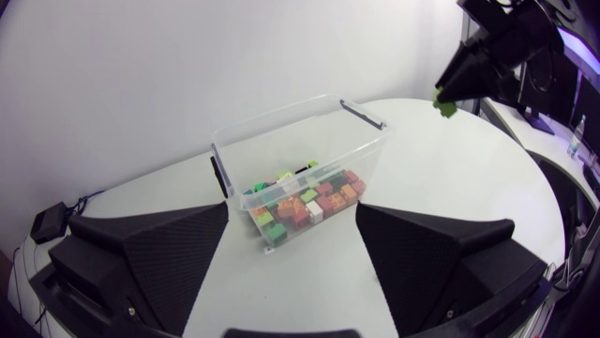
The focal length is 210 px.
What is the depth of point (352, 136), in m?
0.438
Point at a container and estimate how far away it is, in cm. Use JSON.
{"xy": [296, 155], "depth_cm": 48.0}
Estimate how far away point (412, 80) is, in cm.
88.9
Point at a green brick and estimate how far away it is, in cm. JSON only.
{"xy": [307, 197], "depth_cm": 31.3}
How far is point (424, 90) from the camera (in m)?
0.975
